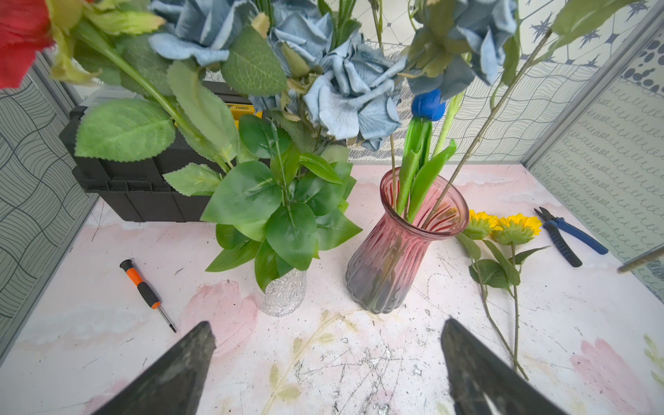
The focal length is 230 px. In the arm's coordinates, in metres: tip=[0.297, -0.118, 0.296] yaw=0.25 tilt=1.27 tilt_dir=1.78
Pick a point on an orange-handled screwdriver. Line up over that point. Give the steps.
Orange-handled screwdriver: pixel (147, 291)
Going straight down, the gripper lands: below the picture
Gap right in the picture ≈ -0.238 m
Gap up in the picture ≈ 0.129 m
Picture right, in the arm's axes = (cos(yaw), sin(yaw)) = (cos(0.25), sin(0.25)) = (0.969, 0.247)
Picture up, in the arm's axes = (-sin(yaw), cos(yaw)) = (-0.247, 0.969)
Move = gap right × picture right + gap up × picture up = -0.238 × (0.969, 0.247) + 0.129 × (-0.247, 0.969) = (-0.262, 0.066) m
New position = tip + move = (0.297, -0.118) + (-0.262, 0.066) = (0.035, -0.052) m
Length of the move = √((-0.262)² + 0.066²) = 0.270 m
Lined up already (within 0.02 m)? 0.270 ≥ 0.02, so no
